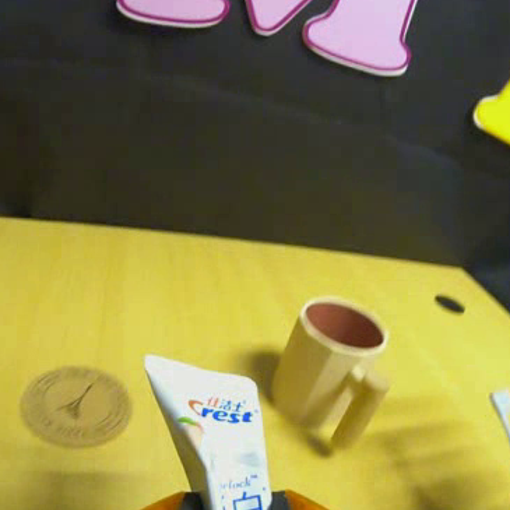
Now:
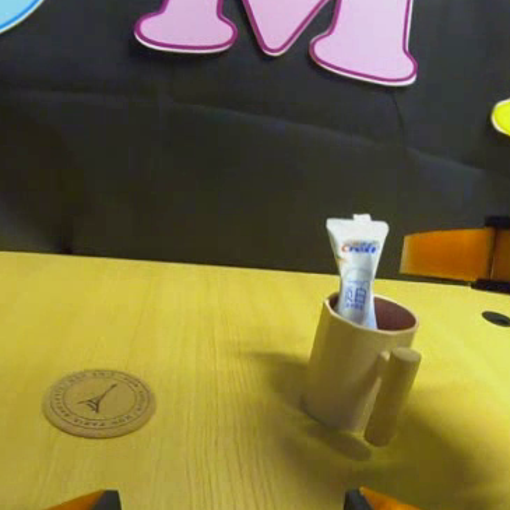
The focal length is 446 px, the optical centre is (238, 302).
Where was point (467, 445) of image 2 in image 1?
[417, 448]
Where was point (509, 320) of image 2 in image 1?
[460, 306]
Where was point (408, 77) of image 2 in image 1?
[400, 67]
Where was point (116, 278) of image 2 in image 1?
[78, 253]
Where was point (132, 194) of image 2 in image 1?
[96, 166]
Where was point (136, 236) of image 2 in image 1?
[98, 207]
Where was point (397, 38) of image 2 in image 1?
[396, 27]
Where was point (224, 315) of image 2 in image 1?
[189, 299]
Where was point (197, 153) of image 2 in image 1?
[170, 126]
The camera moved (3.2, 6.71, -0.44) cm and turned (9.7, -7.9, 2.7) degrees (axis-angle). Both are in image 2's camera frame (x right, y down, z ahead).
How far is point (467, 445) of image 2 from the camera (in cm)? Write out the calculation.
Same point in image 1: (417, 448)
Lens distortion: too large to triangulate
Estimated depth ~ 31.1 cm
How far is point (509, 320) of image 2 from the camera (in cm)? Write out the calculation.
Same point in image 1: (460, 306)
Lens distortion: too large to triangulate
Estimated depth ~ 56.3 cm
